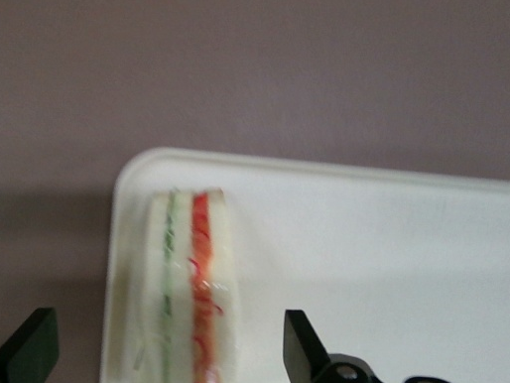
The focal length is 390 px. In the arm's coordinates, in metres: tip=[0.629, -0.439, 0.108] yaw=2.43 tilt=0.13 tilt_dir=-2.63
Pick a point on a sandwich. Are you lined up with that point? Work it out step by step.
Sandwich: at (184, 306)
Where the gripper would land: (175, 283)
Gap right in the image: about 0.005 m
Gap up in the image: about -0.010 m
Image right, in the arm's axes = (cos(yaw), sin(yaw)) = (cos(2.43), sin(2.43)) = (-0.757, 0.653)
Image up, in the arm's axes = (-sin(yaw), cos(yaw)) = (-0.653, -0.757)
Move = gap right * image right + gap up * image up = 0.005 * (-0.757, 0.653) + (-0.010) * (-0.653, -0.757) = (0.003, 0.011) m
Goal = tip + move = (0.629, -0.439) + (0.003, 0.011) = (0.632, -0.428) m
Length of the move = sqrt(0.003^2 + 0.011^2) = 0.011 m
Lined up (within 0.02 m)? 0.011 < 0.02, so yes
